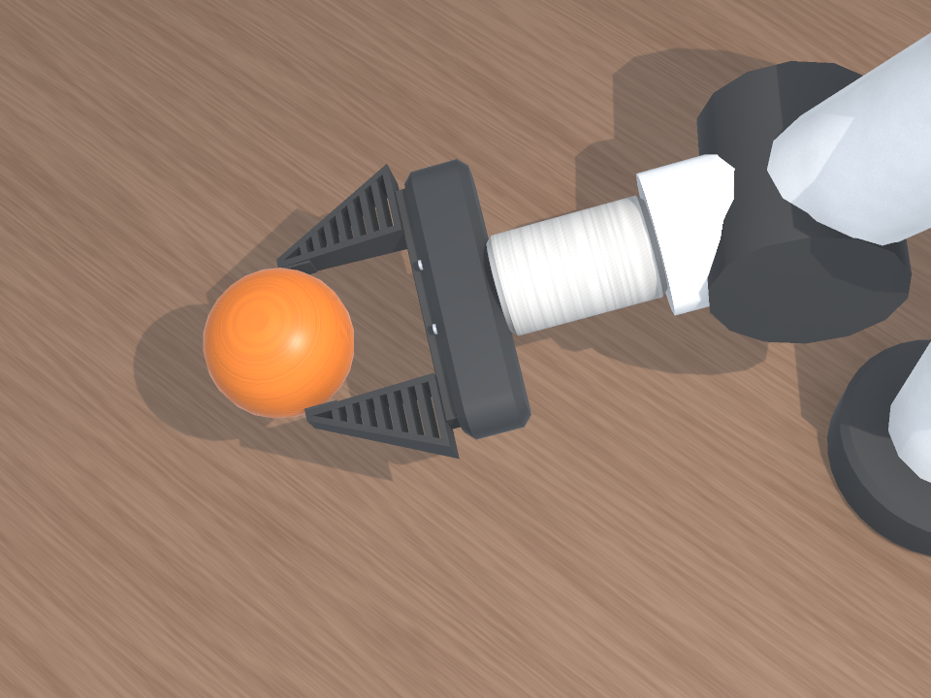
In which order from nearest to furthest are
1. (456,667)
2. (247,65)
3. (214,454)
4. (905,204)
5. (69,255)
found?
1. (905,204)
2. (456,667)
3. (214,454)
4. (69,255)
5. (247,65)

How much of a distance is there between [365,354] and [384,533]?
11.2cm

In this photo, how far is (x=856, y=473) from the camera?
0.75m

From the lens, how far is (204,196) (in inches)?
34.05

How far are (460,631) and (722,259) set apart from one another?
242 millimetres

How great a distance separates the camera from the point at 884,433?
757mm

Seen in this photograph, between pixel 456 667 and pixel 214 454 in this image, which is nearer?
pixel 456 667

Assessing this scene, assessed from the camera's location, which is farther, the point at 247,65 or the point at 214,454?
the point at 247,65

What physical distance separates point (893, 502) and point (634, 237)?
214mm

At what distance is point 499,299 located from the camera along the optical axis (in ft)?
2.18

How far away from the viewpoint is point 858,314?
661 millimetres

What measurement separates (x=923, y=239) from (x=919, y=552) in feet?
0.69

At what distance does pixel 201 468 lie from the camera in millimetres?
774

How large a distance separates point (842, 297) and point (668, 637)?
0.673 feet

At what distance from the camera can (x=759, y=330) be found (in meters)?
0.68

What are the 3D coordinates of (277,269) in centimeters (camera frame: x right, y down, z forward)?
(-9.1, -3.9, 68.5)

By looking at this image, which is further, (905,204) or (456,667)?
(456,667)

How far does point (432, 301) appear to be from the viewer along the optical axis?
676mm

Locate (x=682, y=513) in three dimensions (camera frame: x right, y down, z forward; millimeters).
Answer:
(118, 90, 769)

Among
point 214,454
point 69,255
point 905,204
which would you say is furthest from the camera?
point 69,255

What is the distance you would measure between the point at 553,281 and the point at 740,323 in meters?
0.09

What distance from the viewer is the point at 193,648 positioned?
72.4 centimetres

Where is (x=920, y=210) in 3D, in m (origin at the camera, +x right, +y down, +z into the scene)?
(0.184, -0.056, 0.571)
